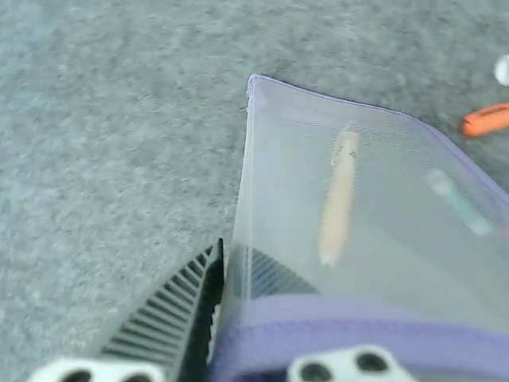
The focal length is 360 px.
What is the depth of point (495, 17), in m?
0.262
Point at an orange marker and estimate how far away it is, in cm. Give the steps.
Position in the image: (491, 118)
Edge pixels: (483, 108), (490, 131)
Size in pixels = sqrt((490 - 483)**2 + (131 - 108)**2) = 24 px
Real size ~ 1.7 cm
Distance from the camera = focal length * real size / size in pixels = 360 * 1.7 / 24 = 25.5 cm
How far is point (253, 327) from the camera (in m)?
0.080
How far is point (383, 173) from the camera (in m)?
0.193
